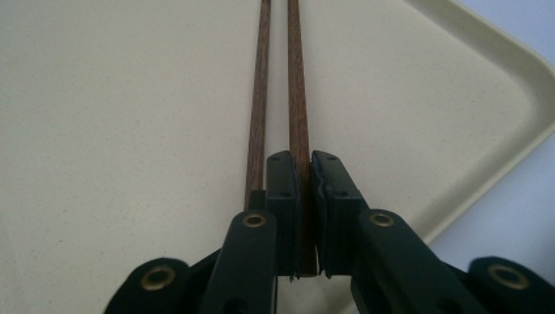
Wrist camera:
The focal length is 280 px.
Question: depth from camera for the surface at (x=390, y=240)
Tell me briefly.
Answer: Around 2.5 inches.

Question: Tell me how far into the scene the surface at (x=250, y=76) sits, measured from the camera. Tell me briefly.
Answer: The depth is 6.0 inches.

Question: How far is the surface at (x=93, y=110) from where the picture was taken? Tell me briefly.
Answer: Around 5.6 inches.

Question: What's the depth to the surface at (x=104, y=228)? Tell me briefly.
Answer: It's about 4.6 inches away.

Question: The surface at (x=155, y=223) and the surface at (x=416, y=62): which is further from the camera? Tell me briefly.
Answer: The surface at (x=416, y=62) sits farther back.

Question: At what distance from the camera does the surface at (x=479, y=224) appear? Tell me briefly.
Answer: That's 4.7 inches.

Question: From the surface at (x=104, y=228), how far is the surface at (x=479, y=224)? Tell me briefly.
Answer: Around 6.2 inches.

